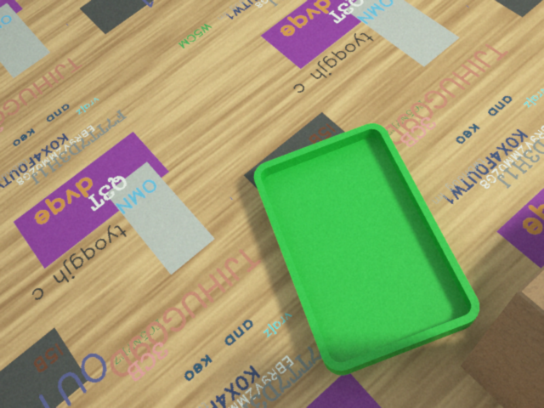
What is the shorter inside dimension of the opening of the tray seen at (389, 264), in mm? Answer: 67 mm.
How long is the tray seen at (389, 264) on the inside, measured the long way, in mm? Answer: 106 mm.
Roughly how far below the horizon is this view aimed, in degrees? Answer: 62°.
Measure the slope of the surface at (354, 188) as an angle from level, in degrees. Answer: 0°.
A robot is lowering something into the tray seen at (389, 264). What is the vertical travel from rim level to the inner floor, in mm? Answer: 8 mm.
